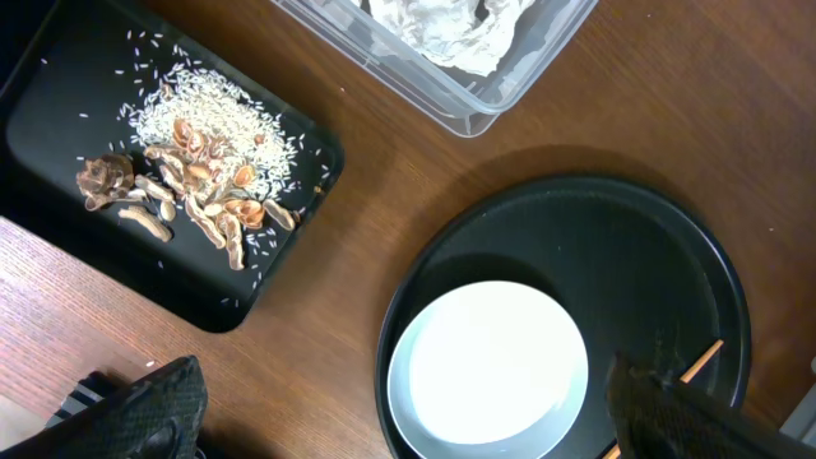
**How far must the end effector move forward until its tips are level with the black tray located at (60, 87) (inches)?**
10.8 in

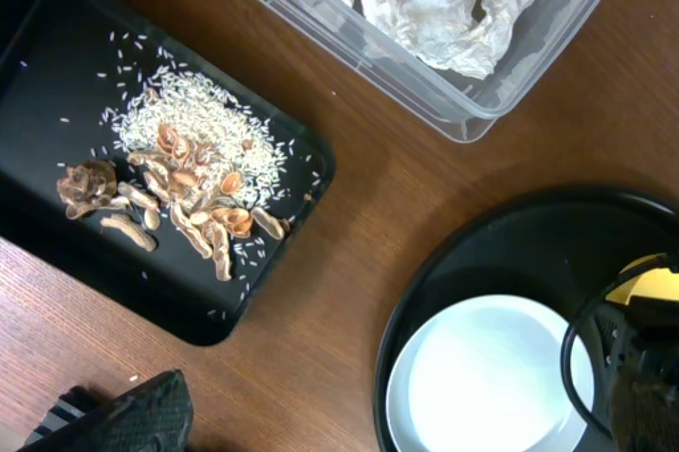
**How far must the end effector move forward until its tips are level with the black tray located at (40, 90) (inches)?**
10.8 in

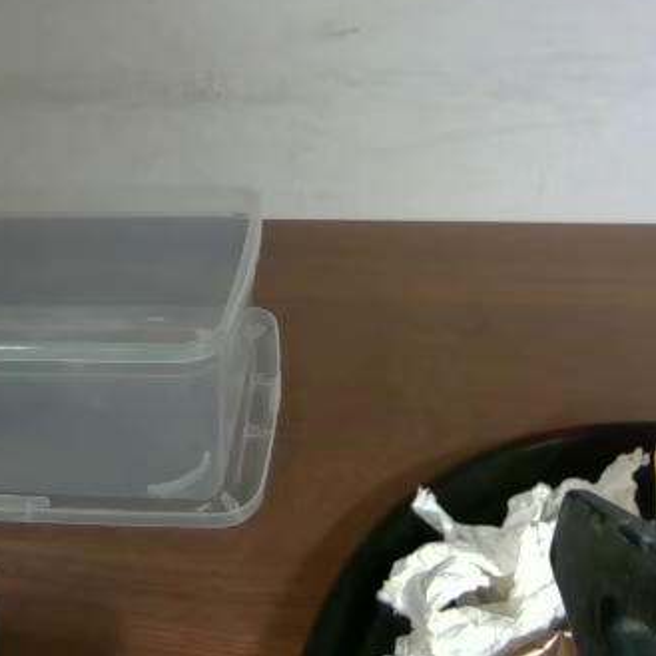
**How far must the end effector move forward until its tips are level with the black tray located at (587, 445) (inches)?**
7.3 in

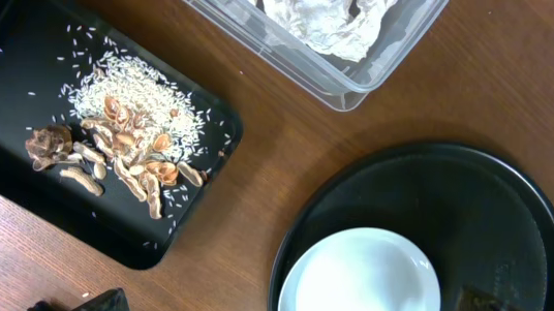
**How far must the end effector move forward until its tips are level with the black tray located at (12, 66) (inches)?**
10.8 in

